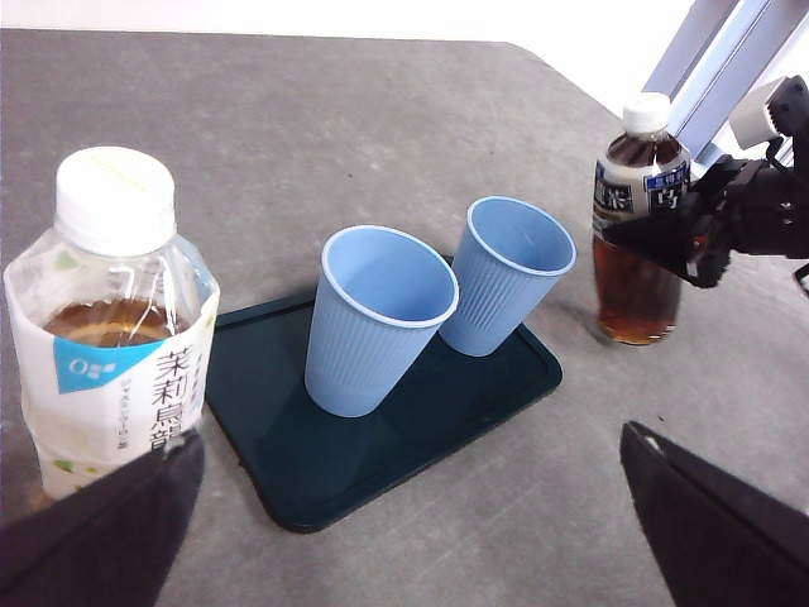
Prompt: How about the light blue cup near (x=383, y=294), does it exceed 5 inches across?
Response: No.

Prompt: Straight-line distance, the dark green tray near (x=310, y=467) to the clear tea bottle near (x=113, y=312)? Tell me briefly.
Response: Looks like 8.1 inches.

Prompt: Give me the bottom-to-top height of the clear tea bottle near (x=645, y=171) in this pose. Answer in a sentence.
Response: It's 8.0 inches tall.

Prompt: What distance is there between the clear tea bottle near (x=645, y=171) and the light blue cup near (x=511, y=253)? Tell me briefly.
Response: roughly 4.4 inches

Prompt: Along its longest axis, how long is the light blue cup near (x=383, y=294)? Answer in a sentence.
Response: It's 4.8 inches long.

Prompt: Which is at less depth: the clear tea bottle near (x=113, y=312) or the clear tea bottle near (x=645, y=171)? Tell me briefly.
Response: The clear tea bottle near (x=113, y=312), it seems.

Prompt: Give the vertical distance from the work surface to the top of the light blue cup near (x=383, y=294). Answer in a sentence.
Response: Its top is 4.4 inches up.

